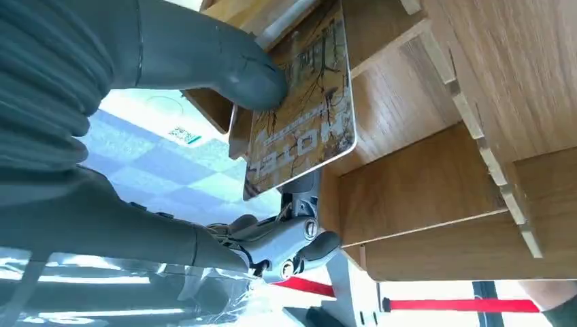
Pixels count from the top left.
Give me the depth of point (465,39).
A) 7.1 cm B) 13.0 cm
B)

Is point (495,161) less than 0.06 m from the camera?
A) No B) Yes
A)

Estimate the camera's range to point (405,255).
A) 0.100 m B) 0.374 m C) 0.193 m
C)

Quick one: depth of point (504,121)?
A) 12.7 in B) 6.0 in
B)

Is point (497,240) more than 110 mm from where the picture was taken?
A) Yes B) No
A)

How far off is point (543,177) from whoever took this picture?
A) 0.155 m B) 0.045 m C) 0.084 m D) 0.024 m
A)

